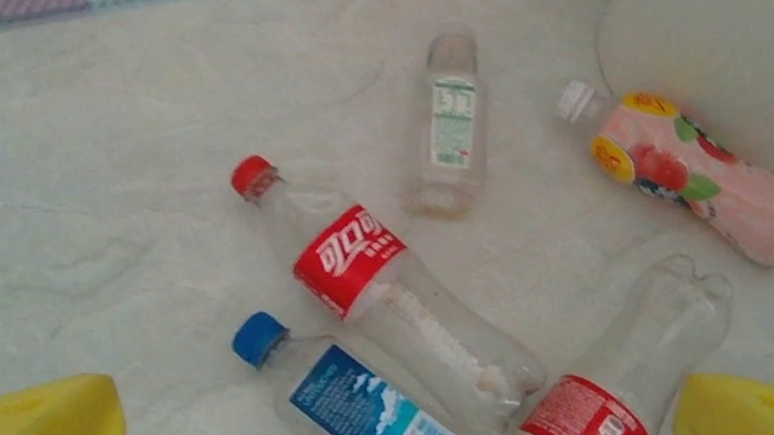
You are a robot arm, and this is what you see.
Measured from the gripper's fingertips, the farther of the white label at (453, 93) and the orange-red label at (577, 419) is the white label.
To place the white label at (453, 93) at the pink bottle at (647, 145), the robot would have to move it horizontally to the right in the image.
Side of the loose-looking red cap at (256, 164) the gripper is on (as seen in the image): right
Sliding the orange-red label at (577, 419) over to the pink bottle would move it in the image in this vertical direction: up.
In image terms, the vertical direction the loose-looking red cap at (256, 164) must move to reach the white label at (453, 93) is up.
